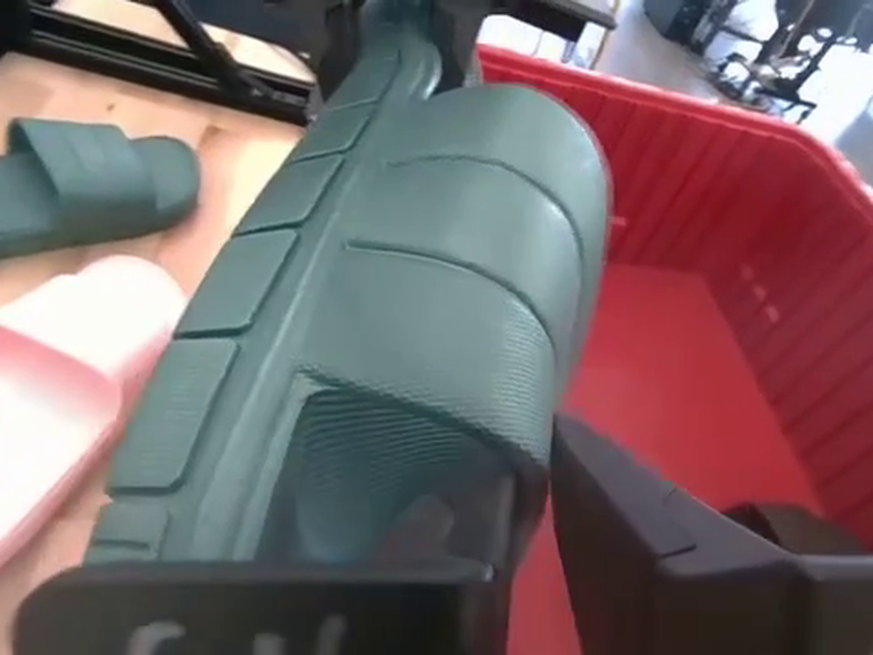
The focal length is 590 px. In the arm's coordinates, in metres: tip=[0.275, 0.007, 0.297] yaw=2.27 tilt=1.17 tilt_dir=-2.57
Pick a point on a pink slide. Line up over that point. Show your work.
Pink slide: at (17, 435)
Where the gripper would land: (541, 432)
Error right in the picture ≈ -0.214 m
Error up in the picture ≈ 0.134 m
Picture right, in the arm's axes = (cos(yaw), sin(yaw)) = (cos(2.27), sin(2.27)) = (-0.644, 0.765)
Picture up, in the arm's axes = (-sin(yaw), cos(yaw)) = (-0.765, -0.644)
Move = error right × picture right + error up × picture up = -0.214 × (-0.644, 0.765) + 0.134 × (-0.765, -0.644) = (0.035, -0.250) m
Goal = tip + move = (0.275, 0.007) + (0.035, -0.250) = (0.310, -0.243) m
Distance to move = √(0.035² + (-0.250)²) = 0.252 m
Lined up before the move (within 0.02 m)? 0.252 ≥ 0.02, so no
